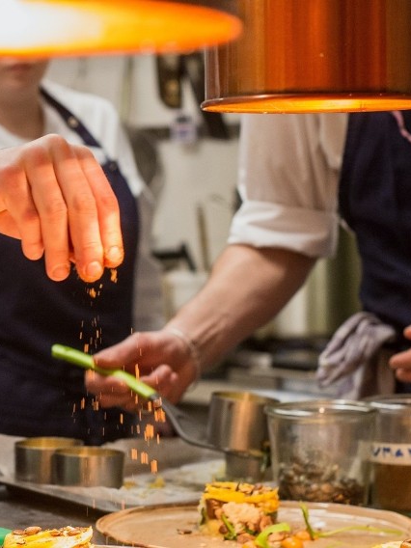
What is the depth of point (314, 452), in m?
2.108
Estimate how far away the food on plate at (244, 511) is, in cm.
195.5
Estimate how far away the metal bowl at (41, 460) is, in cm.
214.6
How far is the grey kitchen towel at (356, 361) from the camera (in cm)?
243.5
